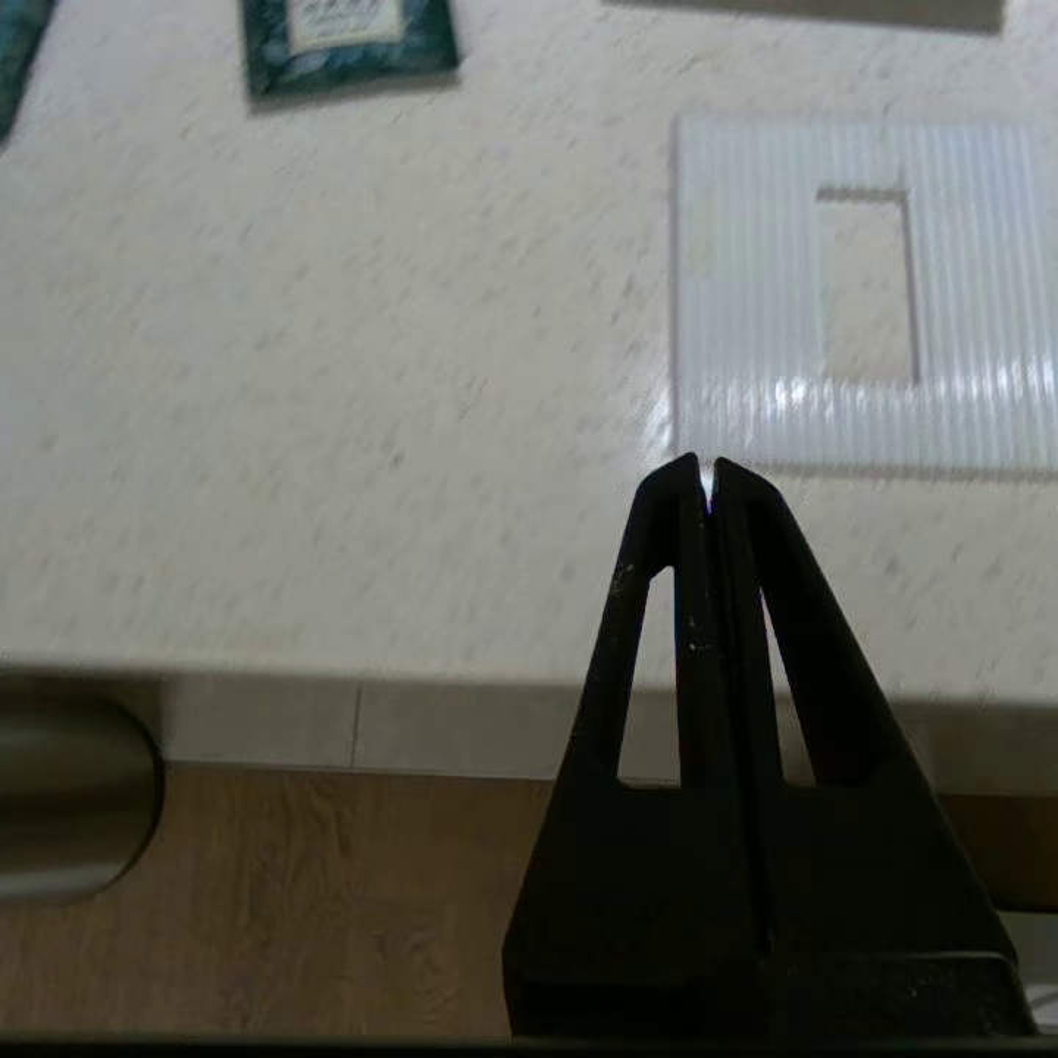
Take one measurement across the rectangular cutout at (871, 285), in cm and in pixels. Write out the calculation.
Actual size ≈ 2.8 cm
Endpoints: (823, 288), (908, 284)
Size in pixels = √((908 − 823)² + (288 − 284)²) = 85 px
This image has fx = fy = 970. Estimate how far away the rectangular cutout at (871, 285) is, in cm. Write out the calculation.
Distance = focal length × actual size ÷ size in pixels = 970 × 2.8 ÷ 85 = 32.0 cm
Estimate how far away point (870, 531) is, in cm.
29.1
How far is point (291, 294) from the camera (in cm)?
30.0
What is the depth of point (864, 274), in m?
0.313
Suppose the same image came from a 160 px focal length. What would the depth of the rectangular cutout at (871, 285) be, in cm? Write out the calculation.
Distance = focal length × actual size ÷ size in pixels = 160 × 2.8 ÷ 85 = 5.3 cm
